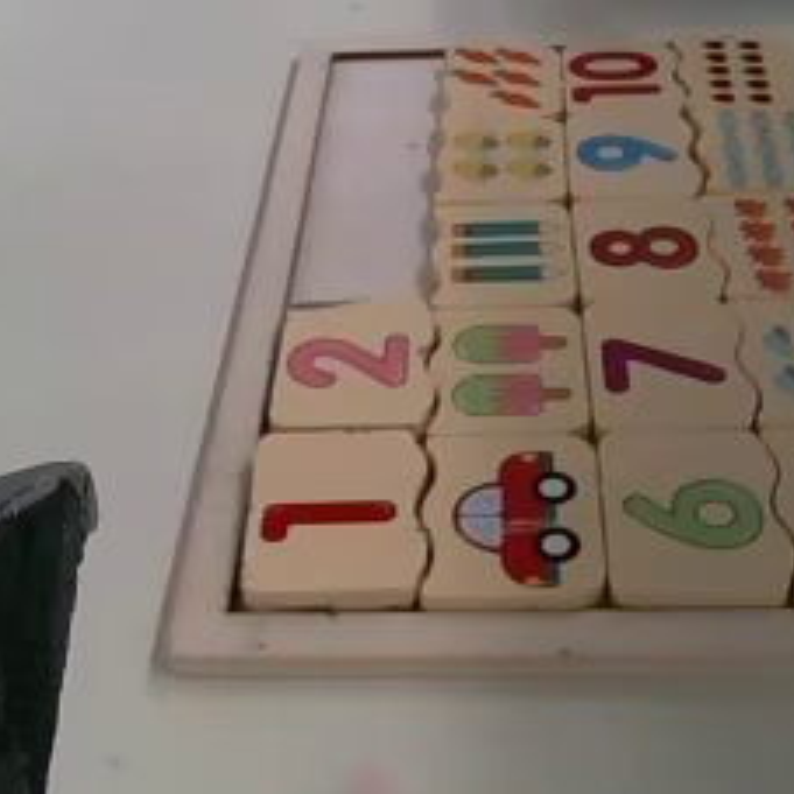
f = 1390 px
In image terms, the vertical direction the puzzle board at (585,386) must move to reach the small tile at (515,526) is down.
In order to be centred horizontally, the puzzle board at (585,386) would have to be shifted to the left.
